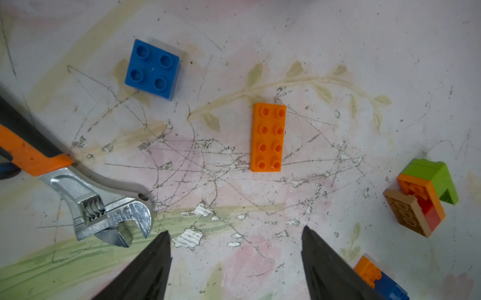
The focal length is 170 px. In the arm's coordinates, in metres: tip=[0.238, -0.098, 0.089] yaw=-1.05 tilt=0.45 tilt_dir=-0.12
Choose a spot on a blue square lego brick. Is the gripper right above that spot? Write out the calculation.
Blue square lego brick: pixel (154, 66)
Where the gripper would land: (215, 190)
Error right in the image ≈ -0.047 m
Error up in the image ≈ 0.102 m
Image right, in the arm's axes = (cos(yaw), sin(yaw)) = (cos(-1.05), sin(-1.05)) = (0.498, -0.867)
Image up, in the arm's axes = (-sin(yaw), cos(yaw)) = (0.867, 0.498)
Move = error right · image right + error up · image up = -0.047 · (0.498, -0.867) + 0.102 · (0.867, 0.498) = (0.065, 0.092) m
Goal = tip + move = (0.238, -0.098) + (0.065, 0.092) = (0.303, -0.006) m
Distance to move = √(0.065² + 0.092²) = 0.113 m
Lined up (within 0.02 m)? 0.113 ≥ 0.02, so no
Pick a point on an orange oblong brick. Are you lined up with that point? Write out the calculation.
Orange oblong brick: pixel (366, 270)
Where the gripper would land: (215, 190)
Error right in the image ≈ 0.200 m
Error up in the image ≈ -0.122 m
Image right, in the arm's axes = (cos(yaw), sin(yaw)) = (cos(-1.05), sin(-1.05)) = (0.498, -0.867)
Image up, in the arm's axes = (-sin(yaw), cos(yaw)) = (0.867, 0.498)
Move = error right · image right + error up · image up = 0.200 · (0.498, -0.867) + (-0.122) · (0.867, 0.498) = (-0.006, -0.234) m
Goal = tip + move = (0.238, -0.098) + (-0.006, -0.234) = (0.232, -0.332) m
Distance to move = √((-0.006)² + (-0.234)²) = 0.234 m
Lined up (within 0.02 m)? 0.234 ≥ 0.02, so no
